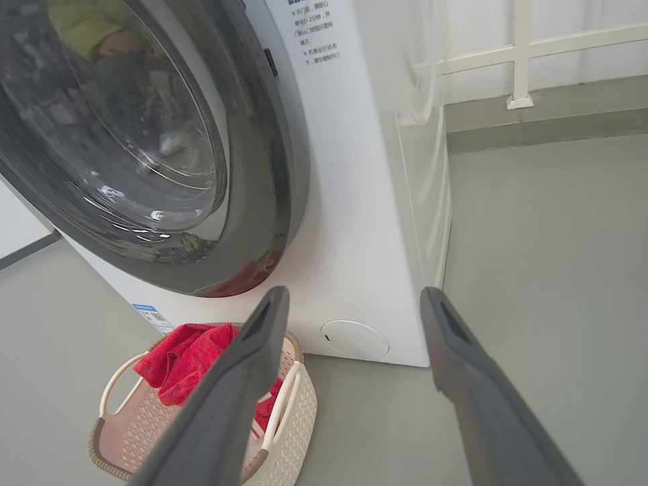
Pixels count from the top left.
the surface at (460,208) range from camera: 28.7 inches.
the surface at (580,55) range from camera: 31.3 inches.
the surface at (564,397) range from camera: 15.2 inches.
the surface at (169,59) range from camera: 10.8 inches.
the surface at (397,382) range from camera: 18.9 inches.
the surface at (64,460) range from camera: 22.8 inches.
